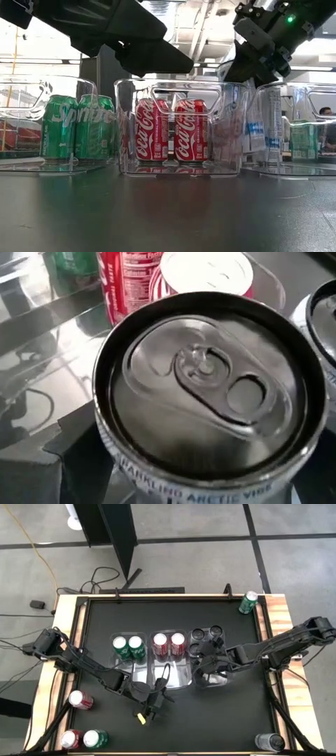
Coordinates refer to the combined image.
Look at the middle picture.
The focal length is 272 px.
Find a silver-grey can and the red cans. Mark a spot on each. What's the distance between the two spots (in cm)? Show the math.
Silver-grey can: pixel (209, 391), depth: about 6.8 cm
Red cans: pixel (136, 252), depth: about 19.0 cm
Offset across the image: about 8.7 cm
Depth offset = 19.0 - 6.8 = 12.2 cm
Distance = sqrt(offset across the image^2 + depth offset^2) = sqrt(8.7^2 + 12.2^2) = 15.0 cm
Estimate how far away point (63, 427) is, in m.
0.071
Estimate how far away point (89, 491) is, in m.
0.079
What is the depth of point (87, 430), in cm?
7.4
